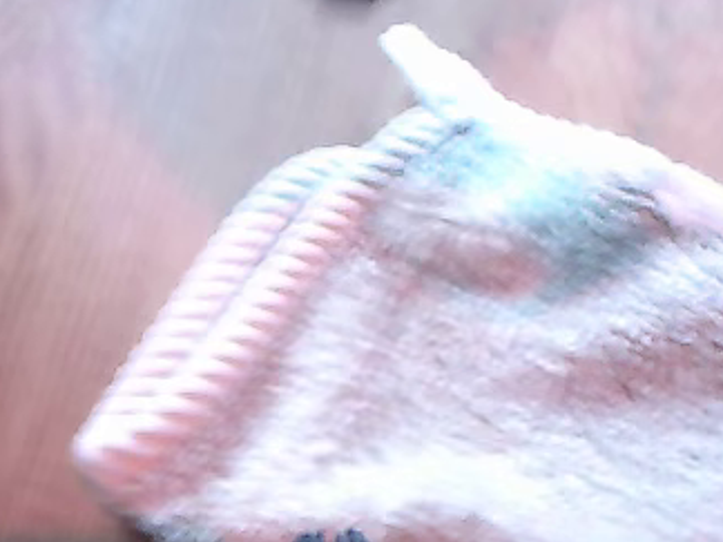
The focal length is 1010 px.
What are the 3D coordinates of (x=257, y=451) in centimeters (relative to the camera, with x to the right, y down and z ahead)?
(-2.4, 4.1, 22.7)

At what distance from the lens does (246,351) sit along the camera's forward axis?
23.6cm

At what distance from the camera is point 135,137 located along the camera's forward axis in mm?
298

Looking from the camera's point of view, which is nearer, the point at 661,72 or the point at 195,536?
the point at 195,536

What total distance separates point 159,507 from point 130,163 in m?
0.115

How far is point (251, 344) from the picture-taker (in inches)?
9.35

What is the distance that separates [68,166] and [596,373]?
0.521 feet

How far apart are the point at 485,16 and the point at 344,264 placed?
11.4 cm

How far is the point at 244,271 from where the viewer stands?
0.826ft

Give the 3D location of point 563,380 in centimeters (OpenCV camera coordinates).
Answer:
(4.8, 2.6, 24.3)

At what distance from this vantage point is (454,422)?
0.778 feet

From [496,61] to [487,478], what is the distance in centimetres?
14.3

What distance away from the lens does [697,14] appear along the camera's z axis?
0.331 meters

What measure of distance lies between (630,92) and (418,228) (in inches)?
3.67

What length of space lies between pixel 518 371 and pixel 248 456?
0.224 ft

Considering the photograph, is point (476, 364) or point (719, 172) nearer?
point (476, 364)

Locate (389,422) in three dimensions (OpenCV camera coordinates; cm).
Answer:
(0.7, 3.6, 23.5)

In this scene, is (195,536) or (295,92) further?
(295,92)

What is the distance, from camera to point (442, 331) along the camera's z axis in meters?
0.249

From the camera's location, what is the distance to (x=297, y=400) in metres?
0.235

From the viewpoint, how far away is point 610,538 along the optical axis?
0.223 meters
